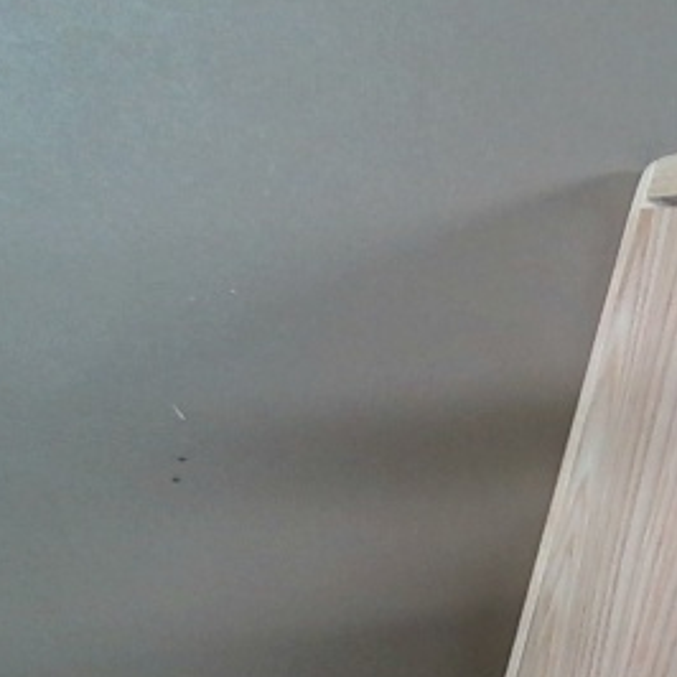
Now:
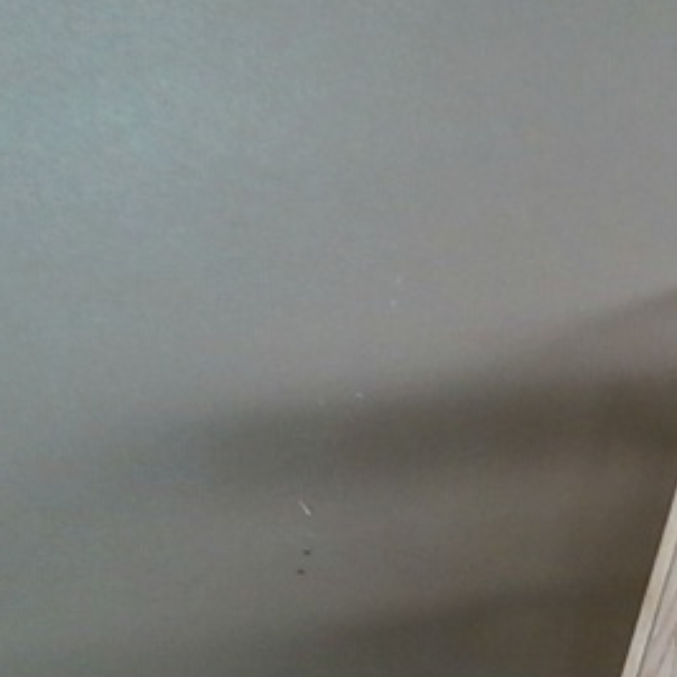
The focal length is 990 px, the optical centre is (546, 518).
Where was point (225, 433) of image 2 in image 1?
[87, 330]
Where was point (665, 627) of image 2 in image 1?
[563, 541]
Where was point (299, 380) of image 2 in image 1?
[165, 274]
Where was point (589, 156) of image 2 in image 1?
[473, 37]
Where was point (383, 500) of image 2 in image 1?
[261, 405]
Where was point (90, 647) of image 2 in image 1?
out of view
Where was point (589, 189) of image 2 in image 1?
[474, 73]
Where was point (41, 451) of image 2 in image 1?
out of view
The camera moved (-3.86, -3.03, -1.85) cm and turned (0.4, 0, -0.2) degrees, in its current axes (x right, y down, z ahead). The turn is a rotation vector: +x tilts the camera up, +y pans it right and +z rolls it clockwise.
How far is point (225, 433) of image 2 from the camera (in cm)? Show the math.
In image 1: (87, 330)
Lens distortion: small
With the camera's turn undone = (87, 330) rotated by (-0.4, 0, 0.2) degrees = (88, 336)
Shift in x = 88 − 225 = -137 px
Pixels from centre = 88 − 546 = -458 px
Depth = (focal length × move right − pixels from centre × move ahead) / shift = (990 × (-3.86) − (-458) × (-1.85)) / (-137) = (-3821.4 − 847.3) / (-137) = -4668.7 / (-137) = 34.1 cm
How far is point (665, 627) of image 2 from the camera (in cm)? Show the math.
In image 1: (563, 541)
Lens distortion: small
With the camera's turn undone = (563, 541) rotated by (-0.4, 0, 0.2) degrees = (563, 548)
Shift in x = 563 − 665 = -102 px
Pixels from centre = 563 − 546 = 17 px
Depth = (focal length × move right − pixels from centre × move ahead) / shift = (990 × (-3.86) − 17 × (-1.85)) / (-102) = (-3821.4 − (-31.45)) / (-102) = -3789.95 / (-102) = 37.2 cm
